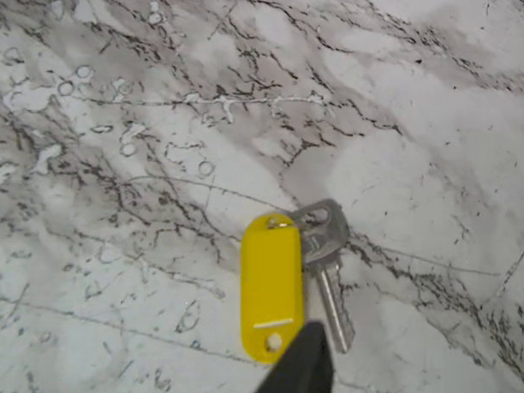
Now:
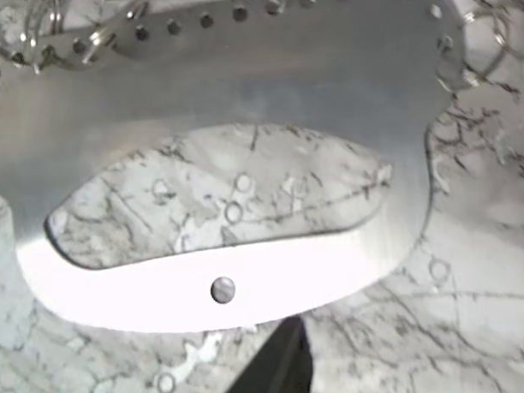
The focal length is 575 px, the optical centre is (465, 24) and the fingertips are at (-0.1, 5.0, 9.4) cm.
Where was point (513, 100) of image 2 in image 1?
[293, 82]
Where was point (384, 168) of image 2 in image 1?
[192, 94]
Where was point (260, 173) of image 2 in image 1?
[100, 69]
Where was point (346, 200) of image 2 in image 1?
[157, 106]
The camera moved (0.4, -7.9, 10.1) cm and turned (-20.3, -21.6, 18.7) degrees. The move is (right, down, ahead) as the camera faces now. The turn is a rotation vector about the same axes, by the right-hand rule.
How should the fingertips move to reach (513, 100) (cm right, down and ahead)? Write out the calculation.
In image 1: (293, 82)
Lens distortion: small
Corrected for the turn = (293, 82) rotated by (20.3, 21.6, -18.7) degrees = (506, -106)
Parallax in y = -106 - 100 = -206 px
Pixels from centre = -106 - 24 = -130 px
Depth = (focal length * move down - pixels from centre * move ahead) / parallax = (575 * (-7.9) - (-130) * 10.1) / (-206) = (-4542.5 - (-1313)) / (-206) = -3229.5 / (-206) = 15.7 cm
Right of the camera ≈ 1.3 cm
Down from the camera ≈ 1.9 cm
Offset = (right, down, depth) - fingertips = (1.3, 1.9, 15.7) - (-0.1, 5.0, 9.4) = (1.4, -3.1, 6.3) cm
Between the fingers? no
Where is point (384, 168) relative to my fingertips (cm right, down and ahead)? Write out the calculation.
In image 1: (192, 94)
Lens distortion: small
Corrected for the turn = (192, 94) rotated by (20.3, 21.6, -18.7) degrees = (426, -65)
Parallax in y = -65 - 168 = -233 px
Pixels from centre = -65 - 24 = -89 px
Depth = (focal length * move down - pixels from centre * move ahead) / parallax = (575 * (-7.9) - (-89) * 10.1) / (-233) = (-4542.5 - (-898.9)) / (-233) = -3643.6 / (-233) = 15.6 cm
Right of the camera ≈ -2.2 cm
Down from the camera ≈ 3.7 cm
Offset = (right, down, depth) - fingertips = (-2.2, 3.7, 15.6) - (-0.1, 5.0, 9.4) = (-2.1, -1.3, 6.2) cm
Between the fingers? no
